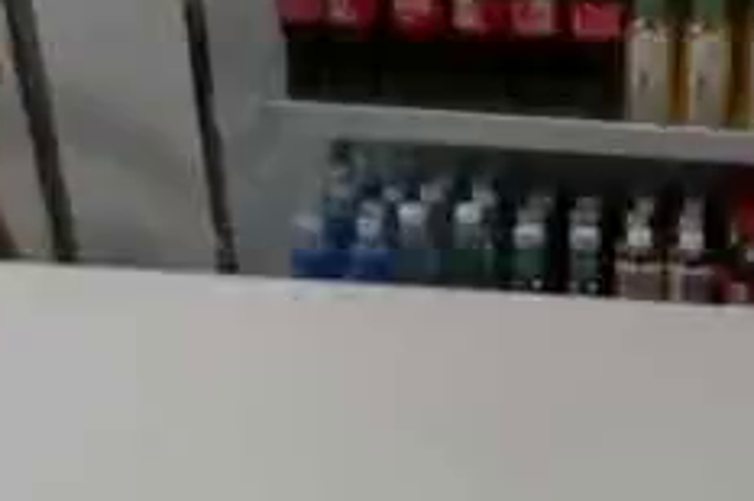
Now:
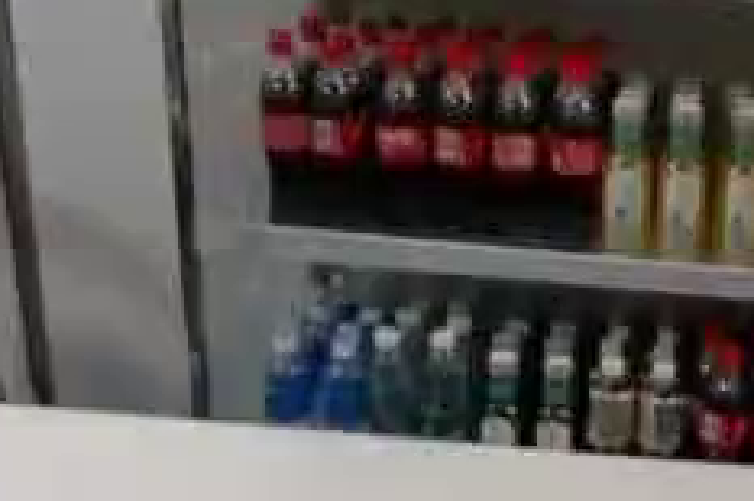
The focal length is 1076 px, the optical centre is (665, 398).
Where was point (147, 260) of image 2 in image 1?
[166, 144]
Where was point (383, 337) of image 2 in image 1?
[408, 214]
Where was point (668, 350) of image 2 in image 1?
[695, 220]
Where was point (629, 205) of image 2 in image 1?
[653, 70]
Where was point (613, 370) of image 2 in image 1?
[639, 241]
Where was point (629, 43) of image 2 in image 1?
out of view
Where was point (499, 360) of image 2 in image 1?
[525, 233]
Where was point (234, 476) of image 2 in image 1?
[269, 329]
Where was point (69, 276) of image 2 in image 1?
[91, 164]
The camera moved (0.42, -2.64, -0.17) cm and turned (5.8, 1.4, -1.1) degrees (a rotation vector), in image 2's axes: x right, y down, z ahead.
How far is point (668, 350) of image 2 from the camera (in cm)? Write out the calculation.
Match in image 1: (695, 220)
Lens distortion: small
With the camera's turn undone = (695, 220) rotated by (-5.8, -1.4, 1.1) degrees = (671, 331)
Parallax in y = 331 - 350 = -19 px
Pixels from centre = 331 - 398 = -67 px
Depth = (focal length × move down - pixels from centre × move ahead) / parallax = (1076 × (-2.64) - (-67) × (-0.17)) / (-19) = (-2840.64 - 11.39) / (-19) = -2852.03 / (-19) = 150.1 cm
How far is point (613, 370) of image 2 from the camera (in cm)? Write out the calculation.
Match in image 1: (639, 241)
Lens distortion: small
With the camera's turn undone = (639, 241) rotated by (-5.8, -1.4, 1.1) degrees = (615, 350)
Parallax in y = 350 - 370 = -20 px
Pixels from centre = 350 - 398 = -48 px
Depth = (focal length × move down - pixels from centre × move ahead) / parallax = (1076 × (-2.64) - (-48) × (-0.17)) / (-20) = (-2840.64 - 8.16) / (-20) = -2848.8 / (-20) = 142.4 cm
